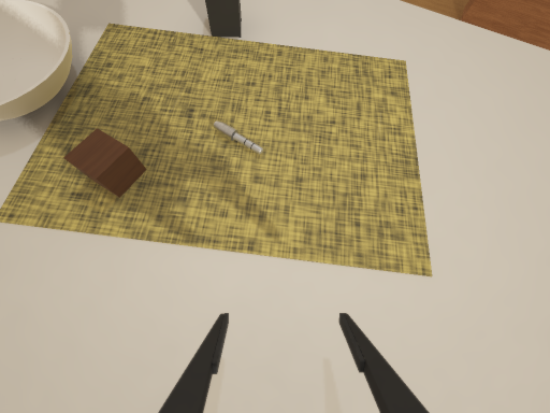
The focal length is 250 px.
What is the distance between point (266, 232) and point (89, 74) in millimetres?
244

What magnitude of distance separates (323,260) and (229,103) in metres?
0.175

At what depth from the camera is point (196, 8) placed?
30.4 centimetres

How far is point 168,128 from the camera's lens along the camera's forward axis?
0.233 metres

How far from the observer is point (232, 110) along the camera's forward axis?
9.65 inches

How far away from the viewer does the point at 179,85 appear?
10.00 inches

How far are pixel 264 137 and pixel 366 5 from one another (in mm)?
248

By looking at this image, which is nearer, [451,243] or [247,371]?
[247,371]

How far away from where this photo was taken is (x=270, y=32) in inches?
11.56

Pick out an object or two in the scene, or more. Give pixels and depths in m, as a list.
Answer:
- block [225, 17]: 0.268 m
- cube [106, 162]: 0.180 m
- plug [234, 136]: 0.224 m
- bowl [31, 56]: 0.253 m

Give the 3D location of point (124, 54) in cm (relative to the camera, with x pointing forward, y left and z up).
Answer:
(26.7, 16.1, 16.2)

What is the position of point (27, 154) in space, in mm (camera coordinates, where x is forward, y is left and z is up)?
(217, 215, 45)

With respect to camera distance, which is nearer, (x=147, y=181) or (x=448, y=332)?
(x=448, y=332)

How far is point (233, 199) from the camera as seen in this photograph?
20.9 cm

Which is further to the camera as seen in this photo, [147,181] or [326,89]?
[326,89]

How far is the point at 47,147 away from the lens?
8.63 inches

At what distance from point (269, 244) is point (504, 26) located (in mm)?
2518

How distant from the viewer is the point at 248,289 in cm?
18.3
